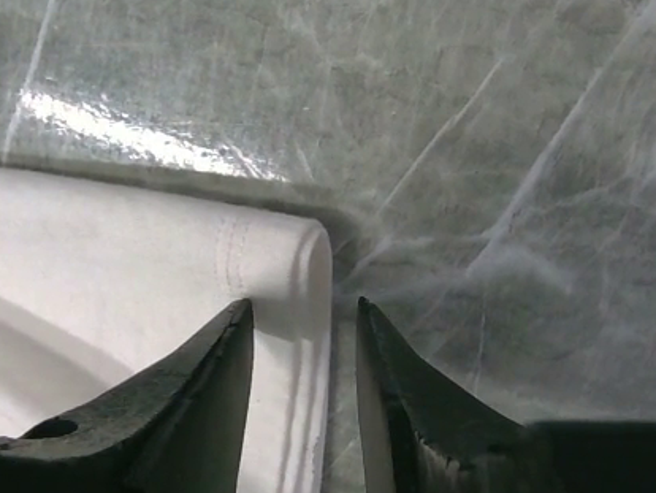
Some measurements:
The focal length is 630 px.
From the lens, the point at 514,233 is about 13.9 cm away.
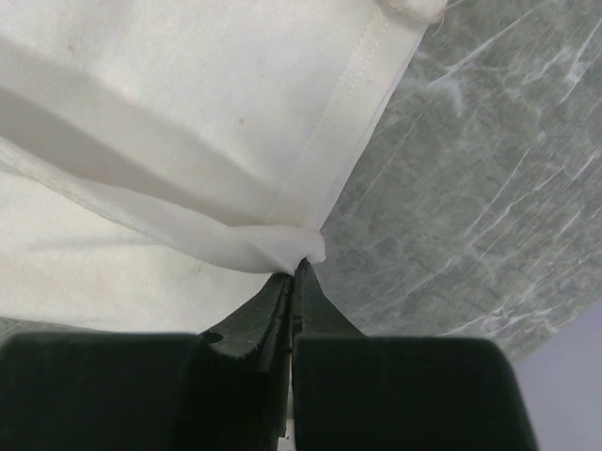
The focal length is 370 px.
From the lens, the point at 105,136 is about 12.6 cm away.
